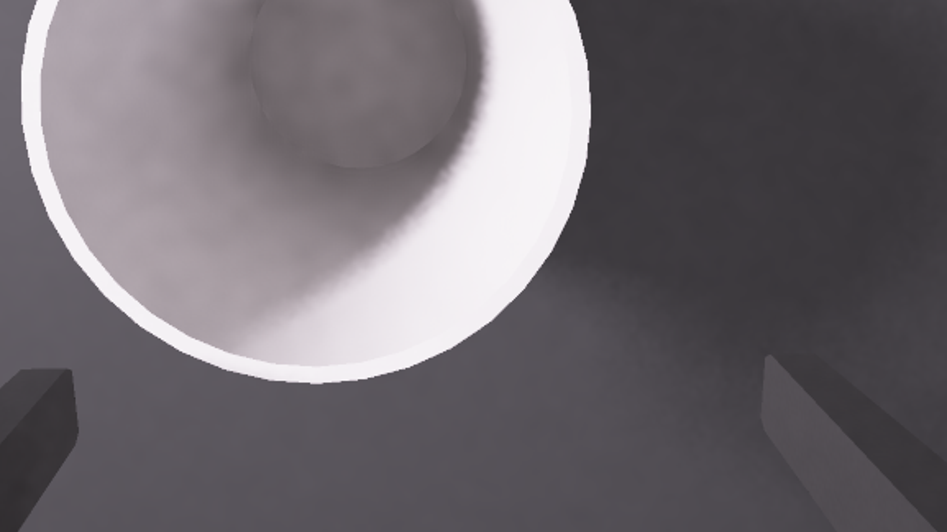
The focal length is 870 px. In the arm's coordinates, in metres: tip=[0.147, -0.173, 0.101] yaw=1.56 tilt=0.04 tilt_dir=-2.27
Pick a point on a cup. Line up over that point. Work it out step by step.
Cup: pixel (306, 100)
Spot straight below the gripper: (427, 212)
Error right in the picture ≈ -0.031 m
Error up in the picture ≈ 0.032 m
Picture right, in the arm's axes = (cos(yaw), sin(yaw)) = (cos(1.56), sin(1.56)) = (0.011, 1.000)
Picture up, in the arm's axes = (-sin(yaw), cos(yaw)) = (-1.000, 0.011)
Move = error right × picture right + error up × picture up = -0.031 × (0.011, 1.000) + 0.032 × (-1.000, 0.011) = (-0.032, -0.031) m
Goal = tip + move = (0.147, -0.173) + (-0.032, -0.031) = (0.115, -0.204) m
Length of the move = √((-0.032)² + (-0.031)²) = 0.045 m
Lined up already (within 0.02 m)? 0.045 ≥ 0.02, so no
